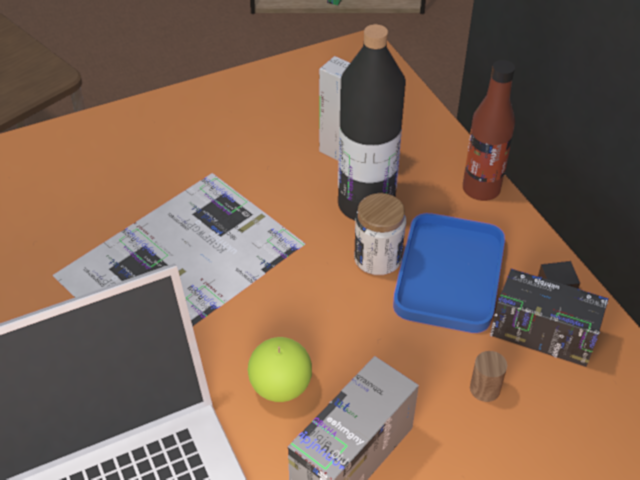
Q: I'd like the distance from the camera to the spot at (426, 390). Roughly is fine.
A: 119cm.
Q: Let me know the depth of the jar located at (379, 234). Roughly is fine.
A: 126cm.
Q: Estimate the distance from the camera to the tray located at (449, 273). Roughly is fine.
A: 132cm.
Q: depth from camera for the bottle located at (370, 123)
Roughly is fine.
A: 125cm.
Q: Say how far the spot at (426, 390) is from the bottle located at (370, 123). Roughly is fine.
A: 36cm.
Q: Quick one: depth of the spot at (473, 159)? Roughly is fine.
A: 137cm.
